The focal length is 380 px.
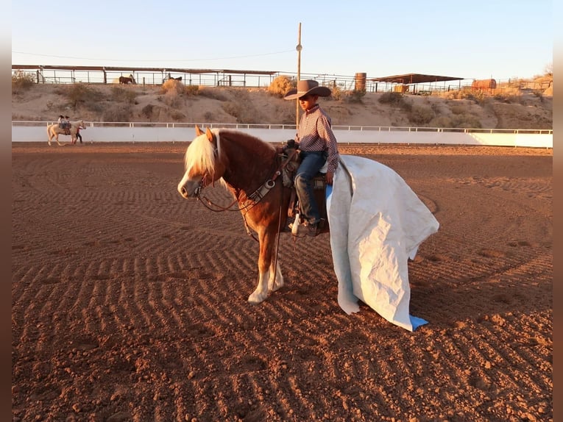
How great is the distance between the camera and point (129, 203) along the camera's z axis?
984 cm

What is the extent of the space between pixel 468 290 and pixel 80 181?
38.6ft

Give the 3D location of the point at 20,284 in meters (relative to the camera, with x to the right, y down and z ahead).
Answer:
(-3.28, 0.93, 4.78)

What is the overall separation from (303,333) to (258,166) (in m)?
1.88

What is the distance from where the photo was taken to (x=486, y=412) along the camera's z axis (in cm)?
267

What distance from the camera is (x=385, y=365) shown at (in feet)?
10.7

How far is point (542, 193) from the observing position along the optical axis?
1220 cm

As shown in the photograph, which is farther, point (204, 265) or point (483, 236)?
point (483, 236)

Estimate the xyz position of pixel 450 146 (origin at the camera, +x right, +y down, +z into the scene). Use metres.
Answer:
(11.96, -4.57, 26.93)

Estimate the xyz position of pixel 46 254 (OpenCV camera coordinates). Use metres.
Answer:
(-3.67, 0.67, 5.94)

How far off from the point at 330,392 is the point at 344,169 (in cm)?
236

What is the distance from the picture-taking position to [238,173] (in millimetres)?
4297

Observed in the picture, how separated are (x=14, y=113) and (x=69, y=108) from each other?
4386 mm

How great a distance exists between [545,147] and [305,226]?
2855 cm

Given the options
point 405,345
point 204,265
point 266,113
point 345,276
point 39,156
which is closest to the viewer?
point 405,345

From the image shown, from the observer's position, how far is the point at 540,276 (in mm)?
5379

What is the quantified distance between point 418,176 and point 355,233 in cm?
1175

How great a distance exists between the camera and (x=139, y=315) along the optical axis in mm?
4103

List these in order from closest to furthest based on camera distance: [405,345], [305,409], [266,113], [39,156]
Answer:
[305,409], [405,345], [39,156], [266,113]

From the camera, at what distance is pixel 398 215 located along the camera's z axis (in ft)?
14.1

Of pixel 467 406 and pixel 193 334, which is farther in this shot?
pixel 193 334

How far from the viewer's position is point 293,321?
4082 millimetres
